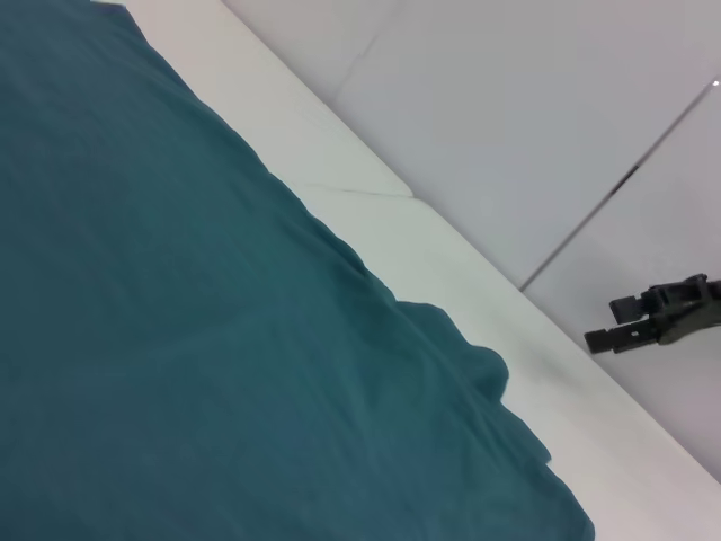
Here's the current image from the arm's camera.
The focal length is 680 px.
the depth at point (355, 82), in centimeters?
94.9 centimeters.
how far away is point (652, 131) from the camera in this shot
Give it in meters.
0.745 meters.
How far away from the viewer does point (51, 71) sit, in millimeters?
528 millimeters.
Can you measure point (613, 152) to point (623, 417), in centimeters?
28.9 centimeters.
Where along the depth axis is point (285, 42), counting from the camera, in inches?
39.6 inches.
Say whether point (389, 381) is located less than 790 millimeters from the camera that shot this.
Yes.
